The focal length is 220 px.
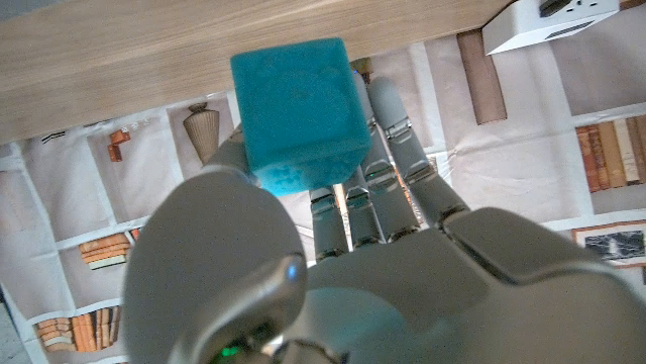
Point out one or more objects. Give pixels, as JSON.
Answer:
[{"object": "turquoise block", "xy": [298, 109]}]

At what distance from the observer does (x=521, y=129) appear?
0.396 meters

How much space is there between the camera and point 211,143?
17.60 inches

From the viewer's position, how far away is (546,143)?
39.2 centimetres

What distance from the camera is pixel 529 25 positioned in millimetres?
334

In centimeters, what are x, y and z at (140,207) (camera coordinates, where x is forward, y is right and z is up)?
(48.8, -38.5, -4.0)

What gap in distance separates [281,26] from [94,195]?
1.771 feet

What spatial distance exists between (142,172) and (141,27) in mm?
331

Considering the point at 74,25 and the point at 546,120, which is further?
the point at 546,120

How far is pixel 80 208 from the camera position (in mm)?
509

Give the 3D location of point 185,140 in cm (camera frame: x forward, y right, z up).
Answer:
(45.4, -26.8, 8.8)

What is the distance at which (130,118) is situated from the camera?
46.0 centimetres

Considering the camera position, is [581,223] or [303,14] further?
[581,223]

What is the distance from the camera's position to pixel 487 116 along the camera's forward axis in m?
0.397

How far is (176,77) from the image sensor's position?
0.349 m

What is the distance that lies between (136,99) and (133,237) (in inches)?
11.06

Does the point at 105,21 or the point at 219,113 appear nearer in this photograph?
the point at 105,21

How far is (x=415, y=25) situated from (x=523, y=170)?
297 mm
